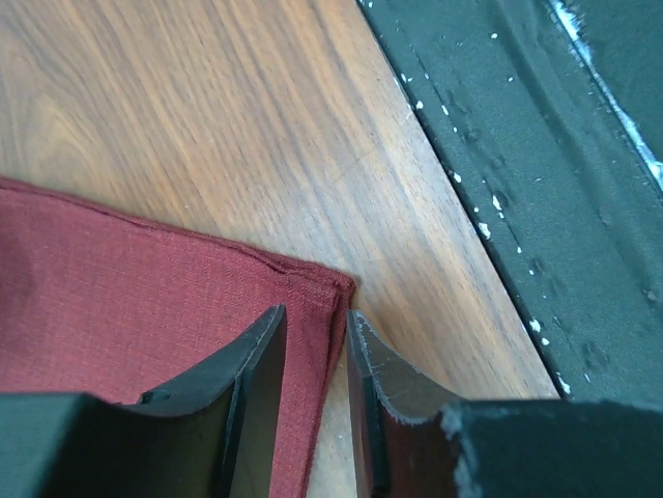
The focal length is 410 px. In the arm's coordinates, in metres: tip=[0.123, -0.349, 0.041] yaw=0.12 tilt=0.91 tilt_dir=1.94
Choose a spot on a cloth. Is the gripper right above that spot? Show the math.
Cloth: pixel (116, 301)
Spot straight below the gripper: (335, 311)
Gap right in the picture ≈ -0.114 m
Gap up in the picture ≈ 0.001 m
Picture right, in the arm's axes = (cos(yaw), sin(yaw)) = (cos(0.12), sin(0.12)) = (0.993, 0.120)
Picture up, in the arm's axes = (-sin(yaw), cos(yaw)) = (-0.120, 0.993)
Move = gap right × picture right + gap up × picture up = -0.114 × (0.993, 0.120) + 0.001 × (-0.120, 0.993) = (-0.113, -0.013) m
Target = tip + move = (0.123, -0.349) + (-0.113, -0.013) = (0.010, -0.362) m
Length of the move = √((-0.113)² + (-0.013)²) = 0.114 m
Lined up (within 0.02 m)? 0.114 ≥ 0.02, so no
